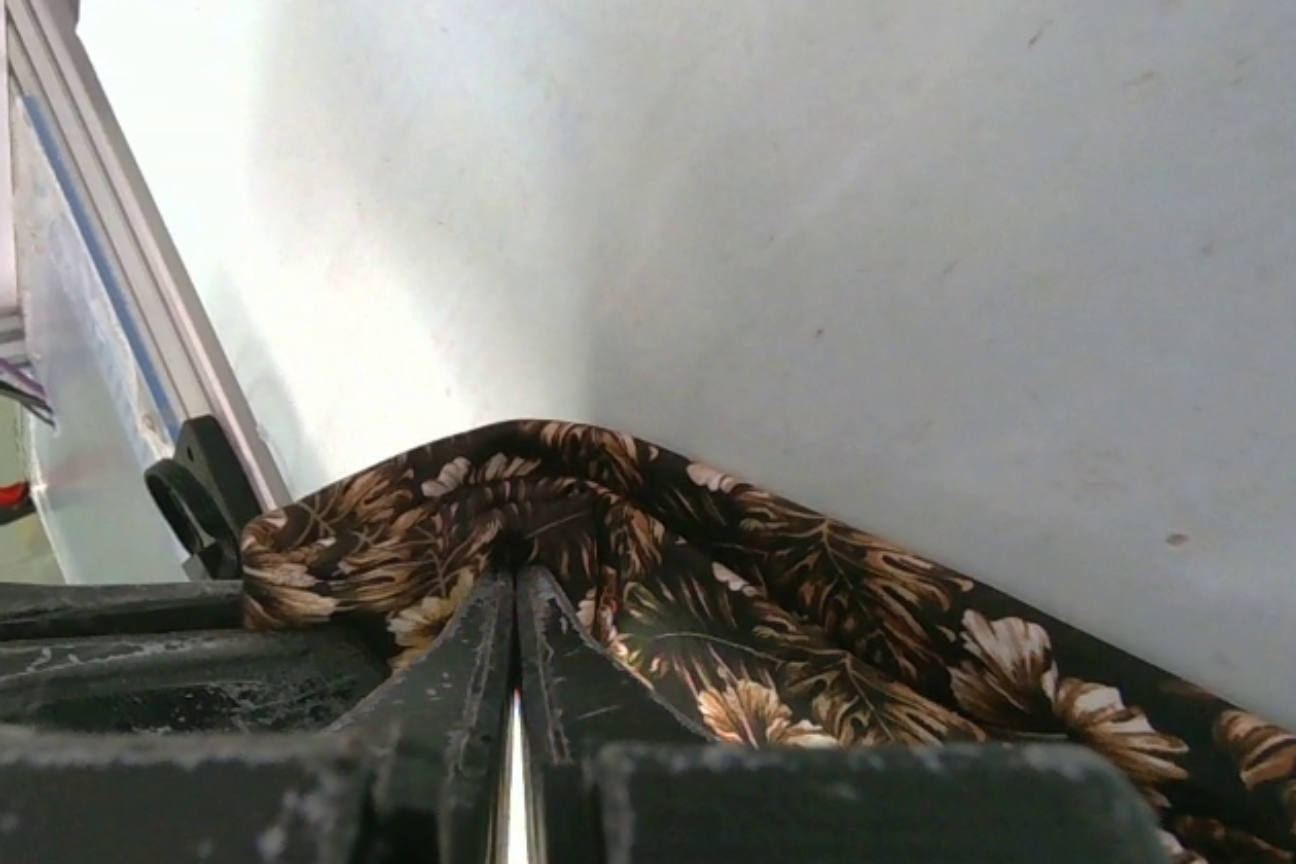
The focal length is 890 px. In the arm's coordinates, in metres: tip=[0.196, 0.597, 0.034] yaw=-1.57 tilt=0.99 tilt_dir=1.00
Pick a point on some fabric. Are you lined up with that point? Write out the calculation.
Fabric: pixel (809, 636)
Where the gripper would land, going straight down: (513, 578)
Offset right in the picture ≈ 0.048 m
Offset up in the picture ≈ 0.007 m, ignoring height (the point only appears below the landing spot because of the viewpoint)
Picture right, in the arm's axes = (cos(yaw), sin(yaw)) = (cos(-1.57), sin(-1.57)) = (0.001, -1.000)
Picture up, in the arm's axes = (-sin(yaw), cos(yaw)) = (1.000, 0.001)
Move = offset right × picture right + offset up × picture up = 0.048 × (0.001, -1.000) + 0.007 × (1.000, 0.001) = (0.007, -0.048) m
Goal = tip + move = (0.196, 0.597) + (0.007, -0.048) = (0.203, 0.549) m
Length of the move = √(0.007² + (-0.048)²) = 0.049 m
Lined up (within 0.02 m)? 0.049 ≥ 0.02, so no
